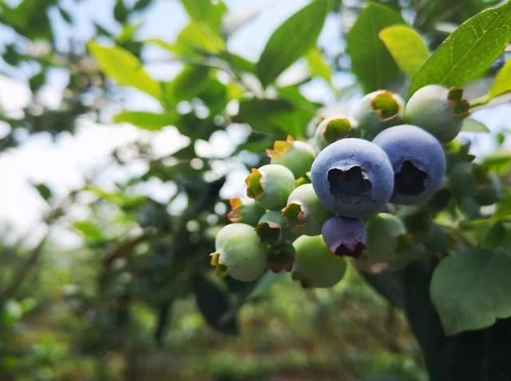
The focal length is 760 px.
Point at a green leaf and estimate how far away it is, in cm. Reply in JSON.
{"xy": [275, 117], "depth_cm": 23.3}
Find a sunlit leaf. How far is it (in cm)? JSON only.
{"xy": [124, 69], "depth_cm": 25.4}
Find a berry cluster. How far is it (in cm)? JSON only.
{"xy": [338, 188], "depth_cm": 14.5}
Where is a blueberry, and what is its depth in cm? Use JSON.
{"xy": [353, 178], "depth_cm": 14.4}
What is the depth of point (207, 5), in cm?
23.5
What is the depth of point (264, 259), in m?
0.16
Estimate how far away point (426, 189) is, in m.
0.15
